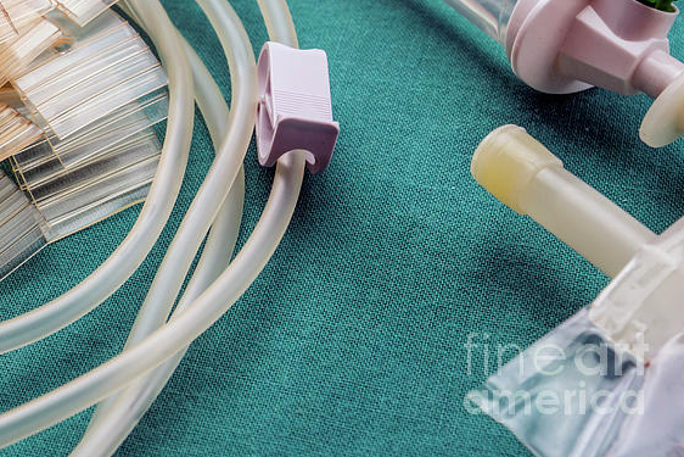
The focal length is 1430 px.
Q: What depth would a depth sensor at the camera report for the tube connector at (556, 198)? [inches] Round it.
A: Around 9 in
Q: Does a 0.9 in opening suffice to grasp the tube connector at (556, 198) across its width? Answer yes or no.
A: Yes
